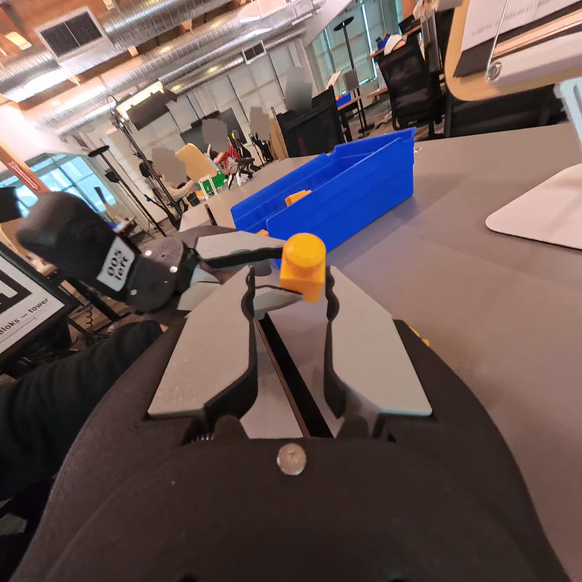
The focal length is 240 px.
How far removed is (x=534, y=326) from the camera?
0.183m

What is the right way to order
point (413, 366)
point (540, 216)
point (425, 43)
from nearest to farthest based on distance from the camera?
point (413, 366), point (540, 216), point (425, 43)

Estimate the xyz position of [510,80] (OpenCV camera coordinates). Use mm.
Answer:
(178, -170, 198)

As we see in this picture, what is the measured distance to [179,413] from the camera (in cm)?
6.2

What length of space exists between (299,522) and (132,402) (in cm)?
5.0

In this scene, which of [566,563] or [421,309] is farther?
[421,309]

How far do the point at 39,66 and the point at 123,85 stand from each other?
185.2 cm

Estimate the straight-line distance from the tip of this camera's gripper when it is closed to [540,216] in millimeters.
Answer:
296

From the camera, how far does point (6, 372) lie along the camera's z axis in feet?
3.102

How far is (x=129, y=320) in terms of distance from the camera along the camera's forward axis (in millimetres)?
2661

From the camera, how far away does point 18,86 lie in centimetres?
306.9

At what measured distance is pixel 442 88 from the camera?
85.71 inches

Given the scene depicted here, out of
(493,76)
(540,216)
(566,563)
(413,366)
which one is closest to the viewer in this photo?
(413,366)

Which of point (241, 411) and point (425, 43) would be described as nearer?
point (241, 411)

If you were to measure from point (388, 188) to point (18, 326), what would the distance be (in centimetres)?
88.4

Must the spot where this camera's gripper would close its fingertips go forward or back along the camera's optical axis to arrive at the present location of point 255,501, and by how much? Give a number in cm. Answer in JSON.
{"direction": "back", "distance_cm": 10.9}

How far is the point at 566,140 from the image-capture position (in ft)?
1.196

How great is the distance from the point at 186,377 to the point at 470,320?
228 millimetres

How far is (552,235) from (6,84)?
17.289 feet

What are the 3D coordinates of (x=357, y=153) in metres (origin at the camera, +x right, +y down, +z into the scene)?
(0.137, -0.282, 0.502)

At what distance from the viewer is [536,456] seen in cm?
13.2

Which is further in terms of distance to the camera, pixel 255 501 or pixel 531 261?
pixel 531 261

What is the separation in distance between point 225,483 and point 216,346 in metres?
0.041

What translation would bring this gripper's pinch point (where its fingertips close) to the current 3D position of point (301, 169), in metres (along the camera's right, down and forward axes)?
(0.023, -0.249, 0.377)

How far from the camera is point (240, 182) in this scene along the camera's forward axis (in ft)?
4.695

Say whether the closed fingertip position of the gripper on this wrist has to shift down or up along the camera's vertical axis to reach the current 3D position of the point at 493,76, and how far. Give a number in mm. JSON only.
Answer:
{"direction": "up", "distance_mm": 165}

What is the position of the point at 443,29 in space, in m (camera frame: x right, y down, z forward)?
(0.750, -1.281, 1.198)
